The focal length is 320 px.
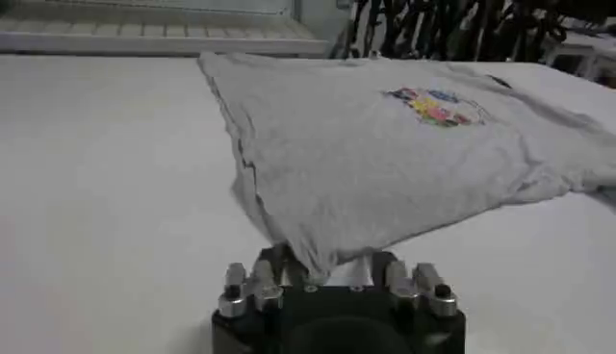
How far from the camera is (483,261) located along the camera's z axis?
0.781 feet

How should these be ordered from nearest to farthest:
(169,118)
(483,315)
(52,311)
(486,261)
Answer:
1. (52,311)
2. (483,315)
3. (486,261)
4. (169,118)

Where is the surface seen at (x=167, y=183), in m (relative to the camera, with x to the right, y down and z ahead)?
(-0.118, 0.002, 0.265)

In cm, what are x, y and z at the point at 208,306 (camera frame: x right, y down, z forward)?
(-6.0, 7.4, 18.8)

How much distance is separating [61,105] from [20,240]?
7.35 inches

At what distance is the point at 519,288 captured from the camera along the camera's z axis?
0.22 metres

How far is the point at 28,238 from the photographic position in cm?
21.2

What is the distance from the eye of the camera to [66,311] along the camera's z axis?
179mm

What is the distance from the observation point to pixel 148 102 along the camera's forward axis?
1.175ft

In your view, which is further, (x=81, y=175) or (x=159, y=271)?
(x=81, y=175)

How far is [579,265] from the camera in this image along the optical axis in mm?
245

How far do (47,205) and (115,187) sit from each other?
0.04m

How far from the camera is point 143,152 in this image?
29.1cm

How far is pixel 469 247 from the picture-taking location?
0.25 m

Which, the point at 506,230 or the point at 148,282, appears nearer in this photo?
the point at 148,282

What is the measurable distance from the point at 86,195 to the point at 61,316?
0.10 meters

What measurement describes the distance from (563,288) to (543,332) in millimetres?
49
